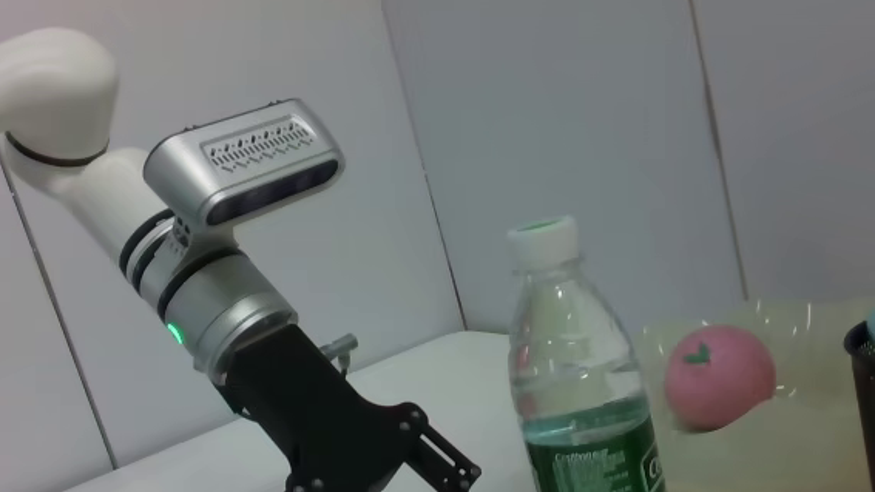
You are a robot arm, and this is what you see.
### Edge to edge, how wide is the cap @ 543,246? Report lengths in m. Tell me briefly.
Maybe 0.029 meters.

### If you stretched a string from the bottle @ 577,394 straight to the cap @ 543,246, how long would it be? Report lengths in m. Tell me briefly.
Close to 0.067 meters.

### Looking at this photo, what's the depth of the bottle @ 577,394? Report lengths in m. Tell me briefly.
0.409 meters or so.

